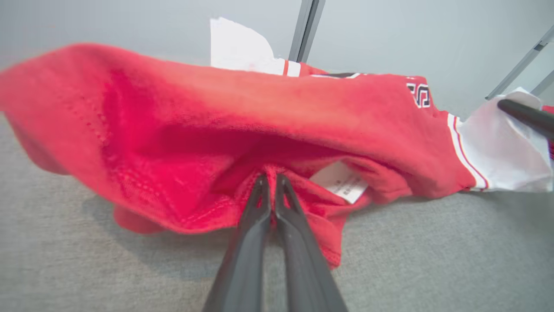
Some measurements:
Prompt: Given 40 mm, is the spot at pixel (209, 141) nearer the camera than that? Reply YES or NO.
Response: NO.

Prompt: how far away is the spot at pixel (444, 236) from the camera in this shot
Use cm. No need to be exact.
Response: The camera is 16 cm from the spot at pixel (444, 236).

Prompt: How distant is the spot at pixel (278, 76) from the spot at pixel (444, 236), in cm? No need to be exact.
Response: ~18 cm

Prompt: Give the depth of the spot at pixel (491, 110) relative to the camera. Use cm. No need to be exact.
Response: 22 cm, roughly.

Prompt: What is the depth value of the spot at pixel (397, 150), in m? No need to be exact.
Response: 0.12 m, roughly.

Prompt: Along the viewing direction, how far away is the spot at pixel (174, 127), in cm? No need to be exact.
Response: I'd say 9 cm.

